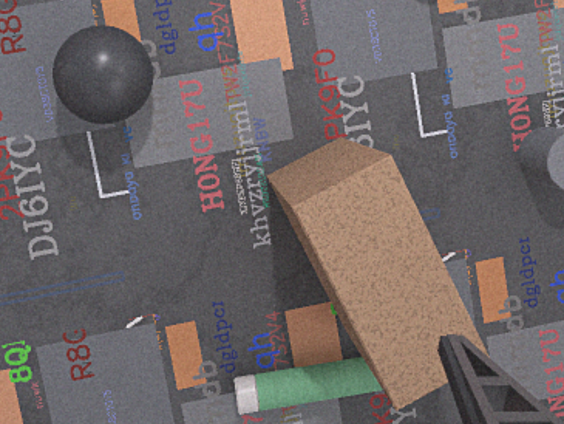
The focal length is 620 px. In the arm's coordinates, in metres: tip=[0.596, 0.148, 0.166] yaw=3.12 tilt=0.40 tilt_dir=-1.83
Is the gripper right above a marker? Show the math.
Marker: at (305, 384)
Spot straight below the gripper: (197, 192)
Offset right in the picture ≈ 0.051 m
Offset up in the picture ≈ -0.091 m
Picture right, in the arm's axes = (cos(yaw), sin(yaw)) = (cos(3.12), sin(3.12)) = (-1.000, 0.022)
Picture up, in the arm's axes = (-sin(yaw), cos(yaw)) = (-0.022, -1.000)
Move = offset right × picture right + offset up × picture up = 0.051 × (-1.000, 0.022) + (-0.091) × (-0.022, -1.000) = (-0.049, 0.092) m
Goal = tip + move = (0.596, 0.148) + (-0.049, 0.092) = (0.547, 0.240) m
Length of the move = √((-0.049)² + 0.092²) = 0.104 m
Lined up (within 0.02 m)? 0.104 ≥ 0.02, so no
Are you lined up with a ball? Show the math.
Ball: at (102, 75)
Spot straight below the gripper: (197, 192)
Offset right in the picture ≈ -0.037 m
Offset up in the picture ≈ 0.055 m
Picture right, in the arm's axes = (cos(yaw), sin(yaw)) = (cos(3.12), sin(3.12)) = (-1.000, 0.022)
Picture up, in the arm's axes = (-sin(yaw), cos(yaw)) = (-0.022, -1.000)
Move = offset right × picture right + offset up × picture up = -0.037 × (-1.000, 0.022) + 0.055 × (-0.022, -1.000) = (0.036, -0.056) m
Goal = tip + move = (0.596, 0.148) + (0.036, -0.056) = (0.632, 0.092) m
Length of the move = √(0.036² + (-0.056)²) = 0.067 m
Lined up (within 0.02 m)? 0.067 ≥ 0.02, so no
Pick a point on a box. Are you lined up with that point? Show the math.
Box: at (376, 263)
Spot straight below the gripper: (197, 192)
Offset right in the picture ≈ 0.065 m
Offset up in the picture ≈ -0.015 m
Picture right, in the arm's axes = (cos(yaw), sin(yaw)) = (cos(3.12), sin(3.12)) = (-1.000, 0.022)
Picture up, in the arm's axes = (-sin(yaw), cos(yaw)) = (-0.022, -1.000)
Move = offset right × picture right + offset up × picture up = 0.065 × (-1.000, 0.022) + (-0.015) × (-0.022, -1.000) = (-0.065, 0.016) m
Goal = tip + move = (0.596, 0.148) + (-0.065, 0.016) = (0.531, 0.164) m
Length of the move = √((-0.065)² + 0.016²) = 0.067 m
Lined up (within 0.02 m)? 0.067 ≥ 0.02, so no
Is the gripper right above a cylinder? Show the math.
Cylinder: at (561, 158)
Spot straight below the gripper: (197, 192)
Offset right in the picture ≈ 0.169 m
Offset up in the picture ≈ 0.018 m
Picture right, in the arm's axes = (cos(yaw), sin(yaw)) = (cos(3.12), sin(3.12)) = (-1.000, 0.022)
Picture up, in the arm's axes = (-sin(yaw), cos(yaw)) = (-0.022, -1.000)
Move = offset right × picture right + offset up × picture up = 0.169 × (-1.000, 0.022) + 0.018 × (-0.022, -1.000) = (-0.169, -0.014) m
Goal = tip + move = (0.596, 0.148) + (-0.169, -0.014) = (0.427, 0.134) m
Length of the move = √((-0.169)² + (-0.014)²) = 0.170 m
Lined up (within 0.02 m)? 0.170 ≥ 0.02, so no
